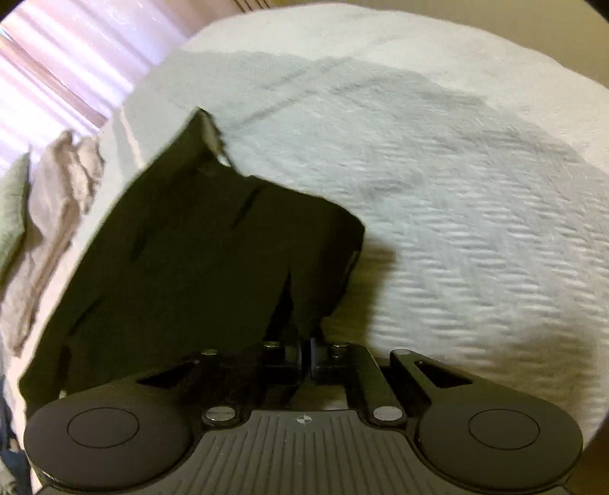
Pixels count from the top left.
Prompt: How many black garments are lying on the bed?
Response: There is one black garment on the bed.

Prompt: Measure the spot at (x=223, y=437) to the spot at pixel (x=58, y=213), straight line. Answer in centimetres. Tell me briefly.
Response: Somewhere around 87.8 centimeters.

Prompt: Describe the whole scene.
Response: A dark gripper is at the edge of a bed with a pale, textured cover, and a black piece of clothing lies in front of it, bunched up near the jaws. More fabric items, including beige and greenish ones, are at the left. Light comes through a pinkish curtain at the upper left.

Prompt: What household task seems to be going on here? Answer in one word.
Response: Folding

